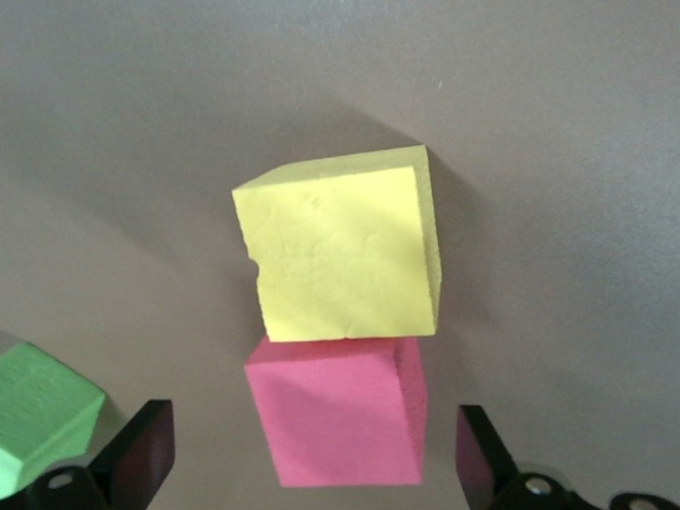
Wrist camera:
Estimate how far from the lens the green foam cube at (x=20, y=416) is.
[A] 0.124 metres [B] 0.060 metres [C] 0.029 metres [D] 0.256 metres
[D]
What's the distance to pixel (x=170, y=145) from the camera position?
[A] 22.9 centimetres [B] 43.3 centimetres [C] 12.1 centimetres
[A]
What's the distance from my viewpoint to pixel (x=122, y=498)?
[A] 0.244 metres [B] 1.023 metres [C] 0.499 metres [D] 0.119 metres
[D]
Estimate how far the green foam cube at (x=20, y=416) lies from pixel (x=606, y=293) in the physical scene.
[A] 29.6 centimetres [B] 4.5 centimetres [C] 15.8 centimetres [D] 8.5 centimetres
[A]
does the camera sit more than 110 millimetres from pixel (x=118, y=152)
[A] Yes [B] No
[A]
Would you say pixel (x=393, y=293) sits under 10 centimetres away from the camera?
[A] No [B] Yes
[A]
